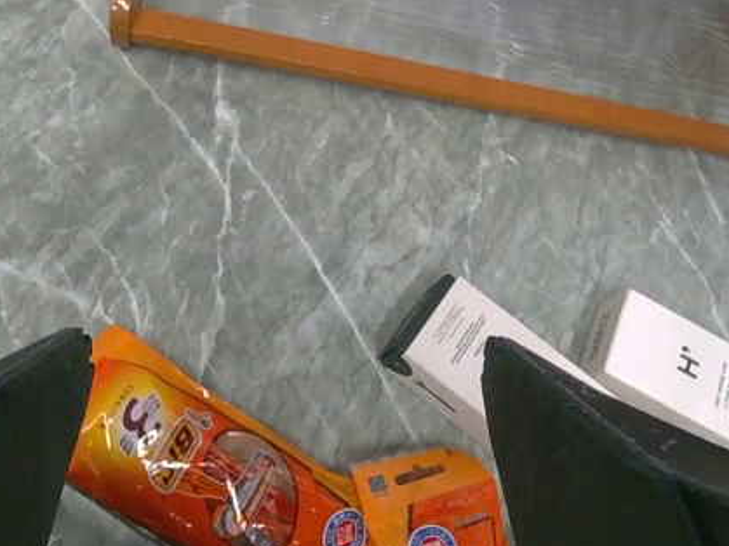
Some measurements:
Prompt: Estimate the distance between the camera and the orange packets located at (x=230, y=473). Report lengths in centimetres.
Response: 30.8 centimeters

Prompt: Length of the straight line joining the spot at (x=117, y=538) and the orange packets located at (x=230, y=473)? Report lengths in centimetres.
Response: 6.0 centimeters

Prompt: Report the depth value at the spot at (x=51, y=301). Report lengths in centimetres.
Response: 33.8 centimeters

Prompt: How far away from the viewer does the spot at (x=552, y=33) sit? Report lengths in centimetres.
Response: 50.3 centimeters

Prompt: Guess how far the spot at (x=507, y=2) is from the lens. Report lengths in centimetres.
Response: 50.1 centimeters

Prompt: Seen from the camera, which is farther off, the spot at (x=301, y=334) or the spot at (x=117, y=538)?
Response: The spot at (x=301, y=334)

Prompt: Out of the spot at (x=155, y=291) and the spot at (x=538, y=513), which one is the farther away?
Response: The spot at (x=155, y=291)

